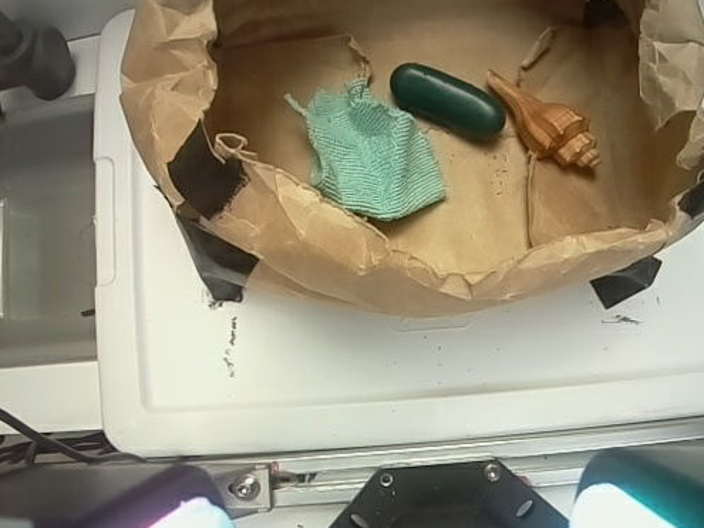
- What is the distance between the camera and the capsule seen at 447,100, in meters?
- 0.273 meters
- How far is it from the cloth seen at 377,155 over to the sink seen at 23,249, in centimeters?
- 31.4 centimeters
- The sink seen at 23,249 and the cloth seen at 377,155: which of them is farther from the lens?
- The sink
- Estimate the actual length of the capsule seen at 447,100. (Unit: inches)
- 2.9 inches
